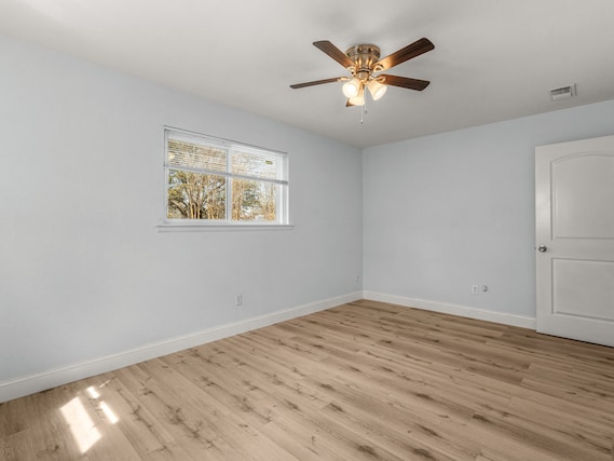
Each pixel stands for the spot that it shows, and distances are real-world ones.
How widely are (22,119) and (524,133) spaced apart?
4.92 metres

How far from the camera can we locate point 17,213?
2398mm

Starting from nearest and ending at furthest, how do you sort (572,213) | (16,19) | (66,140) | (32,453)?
(32,453) < (16,19) < (66,140) < (572,213)

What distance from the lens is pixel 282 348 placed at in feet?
10.9

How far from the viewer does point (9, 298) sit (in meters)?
2.37

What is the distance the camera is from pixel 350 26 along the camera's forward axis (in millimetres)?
2184

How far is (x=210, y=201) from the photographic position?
3617 millimetres

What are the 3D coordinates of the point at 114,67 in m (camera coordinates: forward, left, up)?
(2.82, 1.61, 1.37)

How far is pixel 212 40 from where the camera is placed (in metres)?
2.40

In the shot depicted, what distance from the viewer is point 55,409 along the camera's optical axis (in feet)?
7.33

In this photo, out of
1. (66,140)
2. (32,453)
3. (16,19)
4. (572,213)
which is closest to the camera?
(32,453)

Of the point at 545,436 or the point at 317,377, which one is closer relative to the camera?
the point at 545,436

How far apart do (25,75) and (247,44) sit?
1.63m

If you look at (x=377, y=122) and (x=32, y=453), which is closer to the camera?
(x=32, y=453)

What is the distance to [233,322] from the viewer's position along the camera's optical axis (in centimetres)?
371

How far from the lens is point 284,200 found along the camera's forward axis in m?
4.38

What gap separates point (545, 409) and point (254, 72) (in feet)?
10.9

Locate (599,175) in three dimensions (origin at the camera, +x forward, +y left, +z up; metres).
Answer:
(3.34, -2.98, 0.56)

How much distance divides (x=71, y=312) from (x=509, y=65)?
4.03m

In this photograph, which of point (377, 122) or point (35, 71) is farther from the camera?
point (377, 122)

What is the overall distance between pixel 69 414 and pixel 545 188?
4.74 m

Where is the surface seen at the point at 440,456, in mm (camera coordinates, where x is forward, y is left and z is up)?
(1724, -698, -1176)

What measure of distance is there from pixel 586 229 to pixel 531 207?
1.99 ft
